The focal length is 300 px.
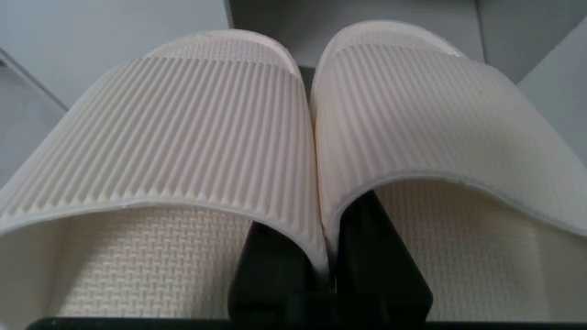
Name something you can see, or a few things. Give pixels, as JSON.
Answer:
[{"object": "white slippers", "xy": [211, 137]}]

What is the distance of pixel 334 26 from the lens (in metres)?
0.38
